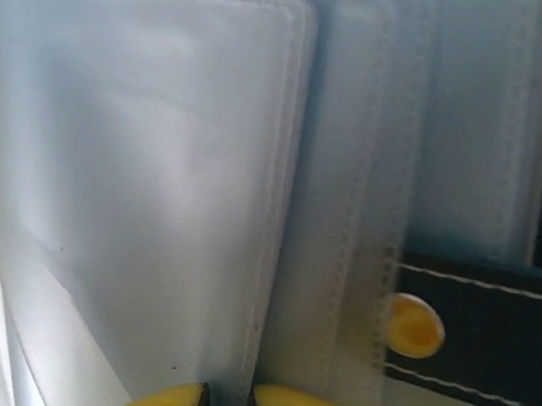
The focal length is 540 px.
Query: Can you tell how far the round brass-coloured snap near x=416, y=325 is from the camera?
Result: 7.0 centimetres
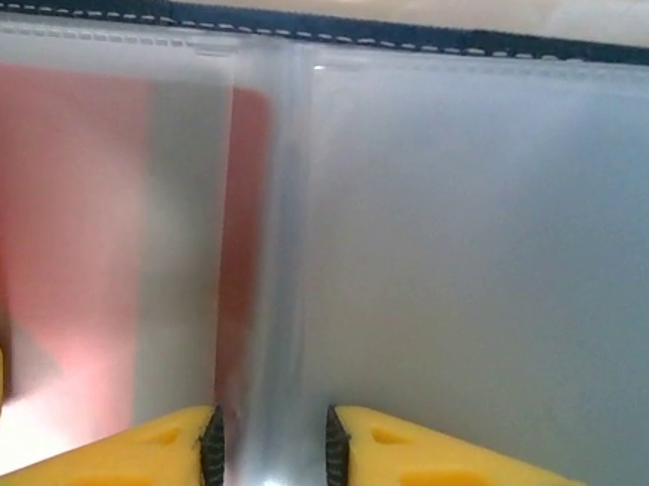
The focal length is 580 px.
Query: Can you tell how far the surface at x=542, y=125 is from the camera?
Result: 7.9 centimetres
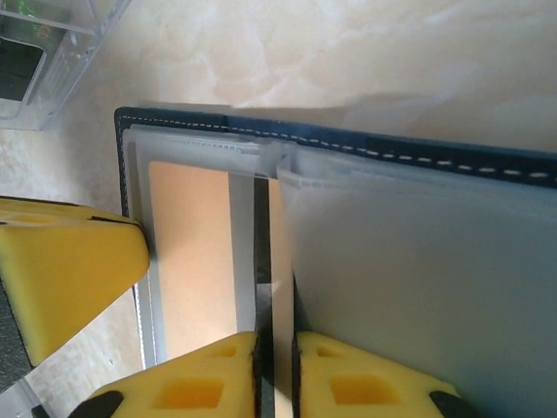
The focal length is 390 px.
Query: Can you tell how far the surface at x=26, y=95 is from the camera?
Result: 19.1 centimetres
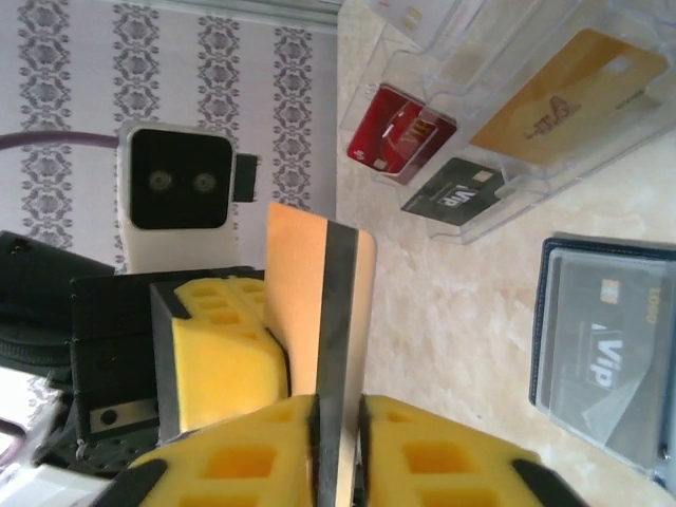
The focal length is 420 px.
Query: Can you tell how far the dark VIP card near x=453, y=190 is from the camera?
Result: 28.9 centimetres
